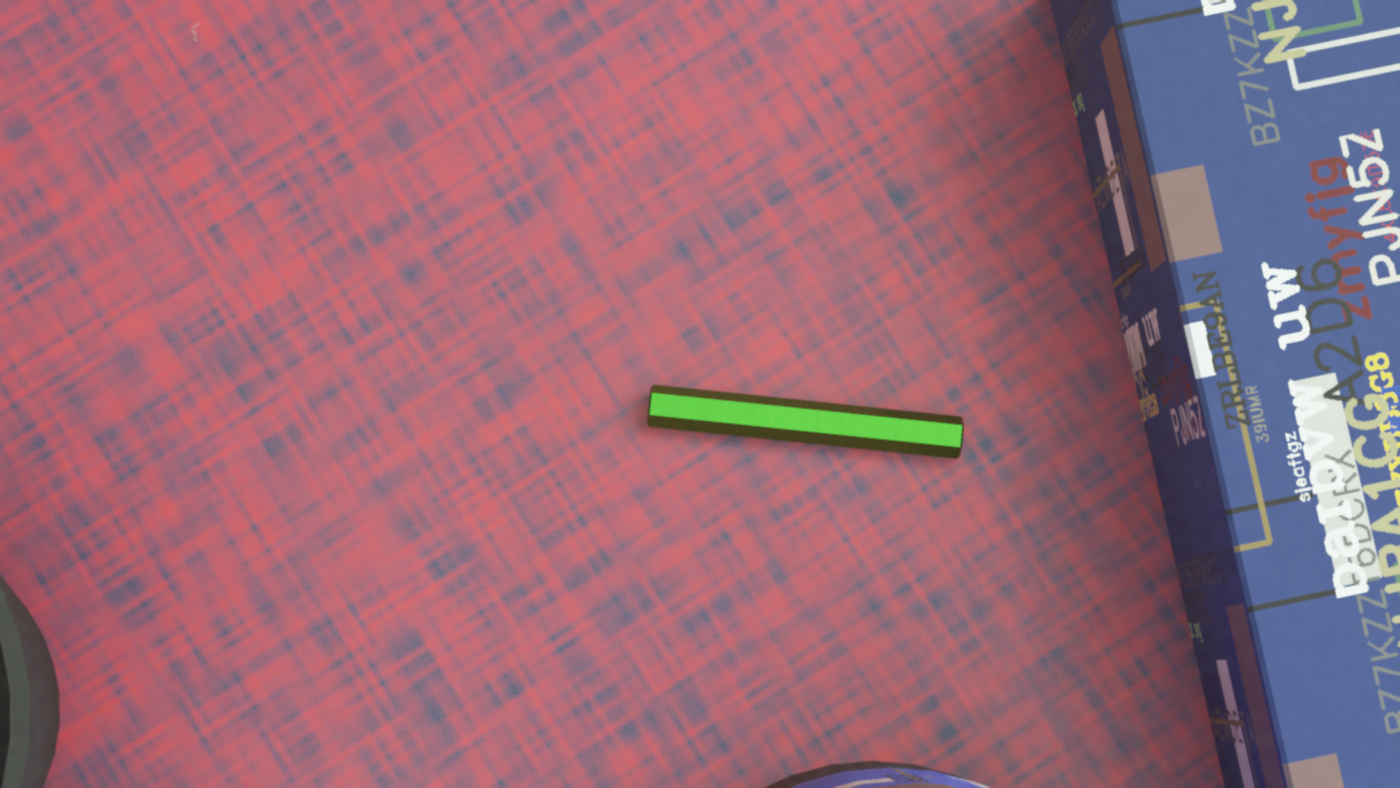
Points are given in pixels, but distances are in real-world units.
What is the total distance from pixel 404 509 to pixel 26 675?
0.101 metres

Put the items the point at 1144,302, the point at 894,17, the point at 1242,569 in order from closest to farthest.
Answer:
the point at 1242,569
the point at 1144,302
the point at 894,17

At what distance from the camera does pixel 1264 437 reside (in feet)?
1.506

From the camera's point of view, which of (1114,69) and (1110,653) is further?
(1110,653)

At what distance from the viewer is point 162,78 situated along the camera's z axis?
20.59 inches

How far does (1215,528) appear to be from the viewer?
18.49 inches

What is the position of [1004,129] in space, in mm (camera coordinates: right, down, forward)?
(56, -49, 523)

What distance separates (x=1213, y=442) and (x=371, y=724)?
0.161 m

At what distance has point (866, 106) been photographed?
0.523 metres

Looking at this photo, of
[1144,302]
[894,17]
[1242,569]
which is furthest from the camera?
[894,17]

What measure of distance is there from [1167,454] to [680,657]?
9.5 cm

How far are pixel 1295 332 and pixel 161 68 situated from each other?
0.698ft

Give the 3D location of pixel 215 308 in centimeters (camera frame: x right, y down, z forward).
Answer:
(-8.9, -1.6, 51.9)

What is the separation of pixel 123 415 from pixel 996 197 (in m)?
0.166

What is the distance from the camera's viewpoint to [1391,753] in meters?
0.454

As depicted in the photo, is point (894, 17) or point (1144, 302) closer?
point (1144, 302)

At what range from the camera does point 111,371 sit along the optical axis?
517 mm

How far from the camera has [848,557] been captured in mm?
515

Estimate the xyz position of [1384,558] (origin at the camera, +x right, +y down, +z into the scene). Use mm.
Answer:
(111, 27, 457)

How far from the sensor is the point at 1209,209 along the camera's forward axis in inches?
18.21

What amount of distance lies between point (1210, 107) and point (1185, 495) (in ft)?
0.229

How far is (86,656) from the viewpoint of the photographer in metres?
0.512
